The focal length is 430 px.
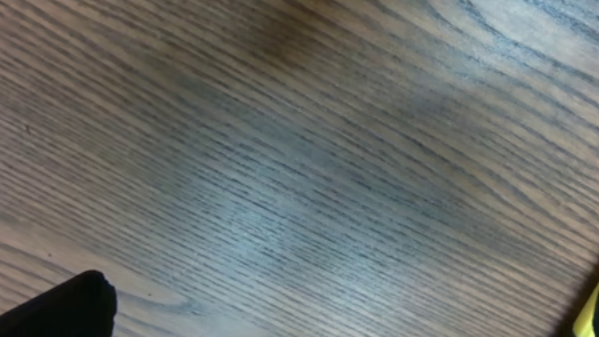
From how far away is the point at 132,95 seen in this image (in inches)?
6.21

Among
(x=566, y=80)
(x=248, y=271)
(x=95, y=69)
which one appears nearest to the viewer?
(x=566, y=80)

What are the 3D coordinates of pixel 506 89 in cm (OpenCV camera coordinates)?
(6.6, -2.5, 13.2)

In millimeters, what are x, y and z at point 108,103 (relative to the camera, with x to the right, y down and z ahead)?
(-68, -24, 161)

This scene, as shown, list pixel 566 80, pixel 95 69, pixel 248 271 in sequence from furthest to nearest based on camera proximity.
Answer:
pixel 248 271, pixel 95 69, pixel 566 80

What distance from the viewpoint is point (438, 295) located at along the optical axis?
0.168 metres

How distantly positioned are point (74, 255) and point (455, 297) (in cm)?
15.8

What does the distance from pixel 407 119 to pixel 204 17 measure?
0.074 metres

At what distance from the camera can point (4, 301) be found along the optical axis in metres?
0.212

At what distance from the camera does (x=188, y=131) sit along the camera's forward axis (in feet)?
0.522

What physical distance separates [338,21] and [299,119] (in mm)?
35

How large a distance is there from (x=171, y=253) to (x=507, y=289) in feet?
0.438

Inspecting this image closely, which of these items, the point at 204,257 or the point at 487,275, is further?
the point at 204,257

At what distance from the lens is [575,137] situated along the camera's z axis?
0.134 meters

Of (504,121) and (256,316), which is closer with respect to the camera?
(504,121)

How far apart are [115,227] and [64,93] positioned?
0.182 feet

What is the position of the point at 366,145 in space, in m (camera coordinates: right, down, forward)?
(0.023, -0.008, 0.149)

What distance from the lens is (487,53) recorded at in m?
0.129

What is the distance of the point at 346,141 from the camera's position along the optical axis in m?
0.149

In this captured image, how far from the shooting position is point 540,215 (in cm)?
14.7

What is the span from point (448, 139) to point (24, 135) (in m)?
0.157

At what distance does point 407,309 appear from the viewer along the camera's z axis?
0.173 metres
